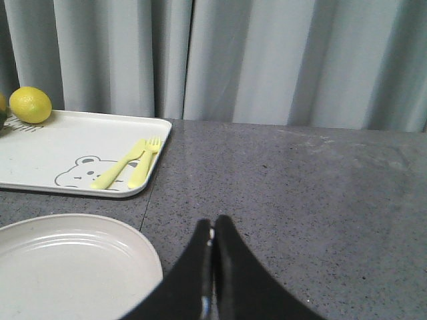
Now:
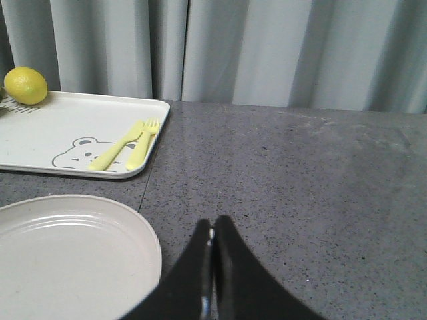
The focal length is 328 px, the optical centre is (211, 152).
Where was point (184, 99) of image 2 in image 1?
[185, 118]
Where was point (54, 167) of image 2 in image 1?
[56, 185]
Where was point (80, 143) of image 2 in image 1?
[82, 161]
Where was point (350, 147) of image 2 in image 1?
[350, 166]
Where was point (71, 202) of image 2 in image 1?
[73, 221]
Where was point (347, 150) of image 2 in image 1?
[346, 168]
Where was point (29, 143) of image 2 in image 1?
[32, 162]
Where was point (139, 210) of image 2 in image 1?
[140, 229]
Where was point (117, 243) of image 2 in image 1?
[118, 263]
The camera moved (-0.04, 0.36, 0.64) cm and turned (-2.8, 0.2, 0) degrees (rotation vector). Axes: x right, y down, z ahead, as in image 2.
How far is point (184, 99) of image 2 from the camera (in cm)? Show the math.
Match in image 1: (185, 118)
Lens distortion: small
With the camera's turn undone = (185, 118) rotated by (2.8, -0.2, 0) degrees = (184, 102)
Disparity in y = 102 - 99 = 3 px, too small to triangulate
Depth by eye: about 70.1 cm
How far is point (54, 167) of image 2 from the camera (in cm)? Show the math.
Match in image 1: (56, 185)
Lens distortion: small
With the camera's turn undone = (56, 185) rotated by (2.8, -0.2, 0) degrees = (55, 169)
Disparity in y = 169 - 167 = 2 px, too small to triangulate
Depth by eye: about 41.9 cm
